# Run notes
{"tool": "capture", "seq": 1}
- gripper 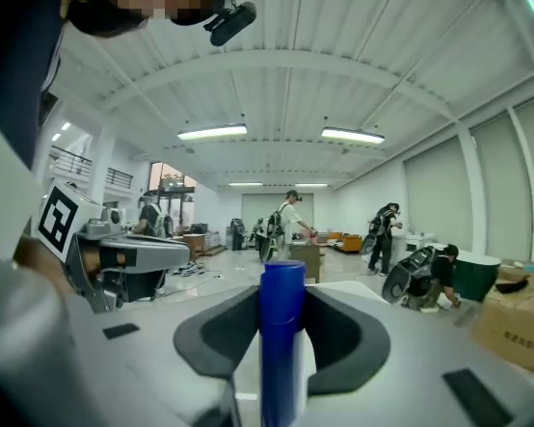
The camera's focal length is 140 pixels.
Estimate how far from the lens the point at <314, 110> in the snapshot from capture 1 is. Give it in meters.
2.05 m.
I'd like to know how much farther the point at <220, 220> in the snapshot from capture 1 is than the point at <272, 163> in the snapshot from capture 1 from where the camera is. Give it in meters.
2.19 m.
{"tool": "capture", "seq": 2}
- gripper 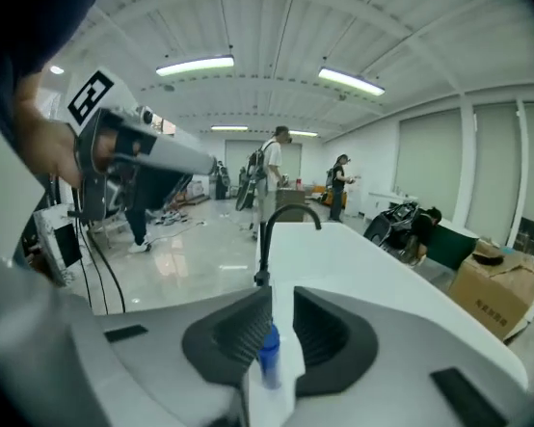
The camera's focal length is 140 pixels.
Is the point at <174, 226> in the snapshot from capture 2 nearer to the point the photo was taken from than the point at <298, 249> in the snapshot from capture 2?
No.
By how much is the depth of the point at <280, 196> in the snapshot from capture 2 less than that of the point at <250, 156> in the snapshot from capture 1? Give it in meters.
1.52 m.
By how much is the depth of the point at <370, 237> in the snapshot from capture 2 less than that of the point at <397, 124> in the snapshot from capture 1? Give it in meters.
0.39 m.
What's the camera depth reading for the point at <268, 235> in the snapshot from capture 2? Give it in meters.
0.51 m.
